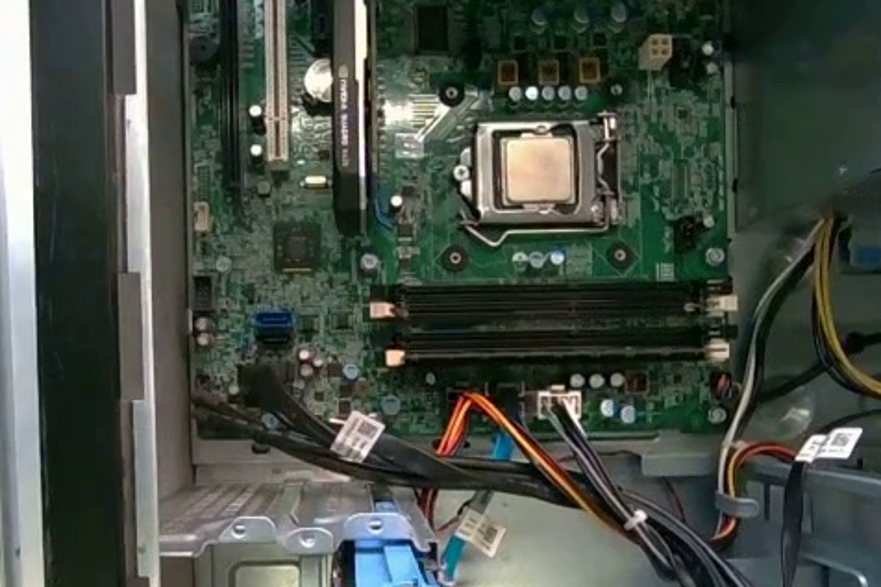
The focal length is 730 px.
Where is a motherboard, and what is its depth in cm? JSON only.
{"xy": [458, 154], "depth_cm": 32.8}
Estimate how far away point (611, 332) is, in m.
0.324
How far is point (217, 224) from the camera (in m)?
0.328
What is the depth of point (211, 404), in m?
0.300
